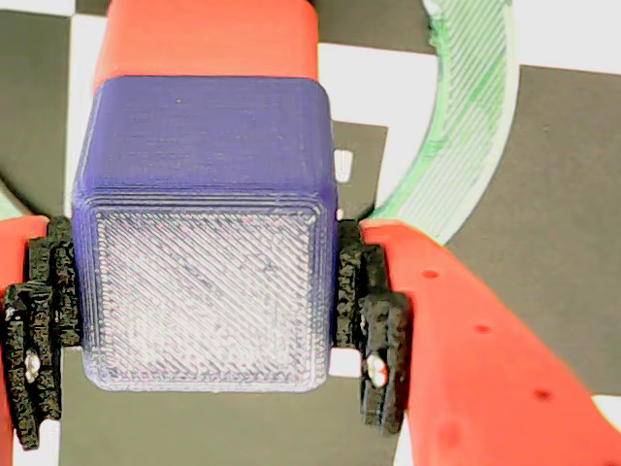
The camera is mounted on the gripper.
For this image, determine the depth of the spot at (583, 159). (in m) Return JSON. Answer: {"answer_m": 0.08}
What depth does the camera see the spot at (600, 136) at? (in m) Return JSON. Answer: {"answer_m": 0.08}
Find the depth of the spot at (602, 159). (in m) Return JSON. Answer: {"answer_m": 0.08}
